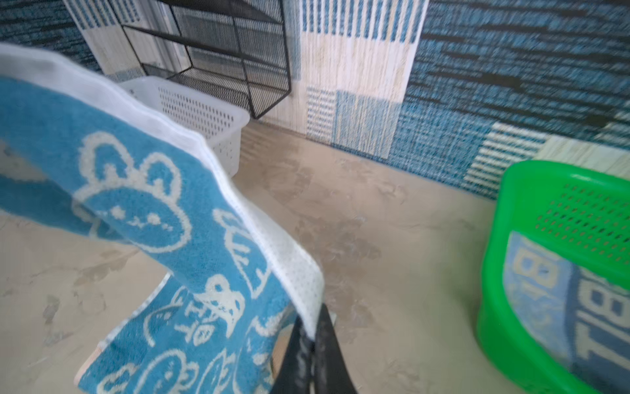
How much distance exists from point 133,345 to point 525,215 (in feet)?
1.604

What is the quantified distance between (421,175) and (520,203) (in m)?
0.170

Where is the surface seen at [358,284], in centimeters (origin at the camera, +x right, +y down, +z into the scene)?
(5.9, 10.6, 27.7)

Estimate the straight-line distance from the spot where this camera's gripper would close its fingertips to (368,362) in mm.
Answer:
177

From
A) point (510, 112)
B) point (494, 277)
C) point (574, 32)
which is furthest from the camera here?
point (510, 112)

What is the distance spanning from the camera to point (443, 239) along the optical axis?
1.056 ft

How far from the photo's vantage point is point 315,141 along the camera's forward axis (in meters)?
0.538

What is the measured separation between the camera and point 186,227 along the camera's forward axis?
121 mm

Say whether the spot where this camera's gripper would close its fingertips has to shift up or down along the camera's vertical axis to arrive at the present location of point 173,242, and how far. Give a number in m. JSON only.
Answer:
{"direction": "up", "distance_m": 0.024}

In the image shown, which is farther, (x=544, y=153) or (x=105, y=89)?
(x=544, y=153)

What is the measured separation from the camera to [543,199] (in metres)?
0.291

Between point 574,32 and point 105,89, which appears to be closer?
point 105,89

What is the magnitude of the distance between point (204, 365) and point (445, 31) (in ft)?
1.551

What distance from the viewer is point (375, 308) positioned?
25.7 cm

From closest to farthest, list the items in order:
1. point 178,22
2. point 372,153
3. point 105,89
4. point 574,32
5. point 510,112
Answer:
1. point 105,89
2. point 574,32
3. point 510,112
4. point 372,153
5. point 178,22

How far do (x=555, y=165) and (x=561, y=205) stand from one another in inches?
1.99

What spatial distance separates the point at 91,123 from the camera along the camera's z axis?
8.6 centimetres

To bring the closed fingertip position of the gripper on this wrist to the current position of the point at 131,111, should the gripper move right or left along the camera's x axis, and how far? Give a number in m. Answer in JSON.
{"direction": "left", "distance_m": 0.066}

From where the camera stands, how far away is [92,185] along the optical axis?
0.337 feet

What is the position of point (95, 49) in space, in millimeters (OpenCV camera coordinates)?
(-492, -309, 505)

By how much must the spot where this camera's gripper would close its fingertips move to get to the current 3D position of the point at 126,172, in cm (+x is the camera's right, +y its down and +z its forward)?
(-8.4, -6.0, 0.8)

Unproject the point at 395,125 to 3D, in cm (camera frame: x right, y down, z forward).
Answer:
(16.0, -12.3, 42.4)

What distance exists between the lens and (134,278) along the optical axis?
28.4cm

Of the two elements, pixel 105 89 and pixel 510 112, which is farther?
pixel 510 112

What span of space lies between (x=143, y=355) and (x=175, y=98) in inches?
17.02

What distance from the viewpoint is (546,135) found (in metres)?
0.321

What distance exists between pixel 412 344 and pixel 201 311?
221 mm
